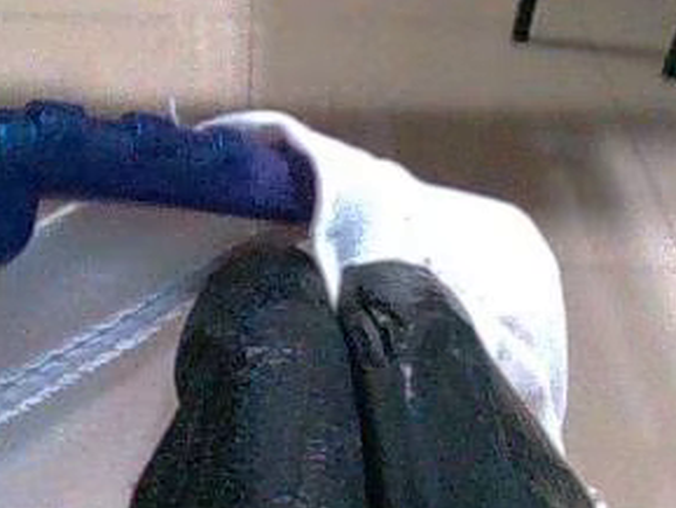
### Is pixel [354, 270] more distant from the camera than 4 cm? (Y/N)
Y

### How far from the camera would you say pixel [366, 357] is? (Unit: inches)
roughly 2.9 in

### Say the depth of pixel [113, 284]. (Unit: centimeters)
roughly 9.8 cm

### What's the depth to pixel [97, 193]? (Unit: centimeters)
roughly 8.5 cm

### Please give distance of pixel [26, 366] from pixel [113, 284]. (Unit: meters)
roughly 0.016 m

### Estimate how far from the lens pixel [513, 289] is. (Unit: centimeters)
roughly 11.6 cm

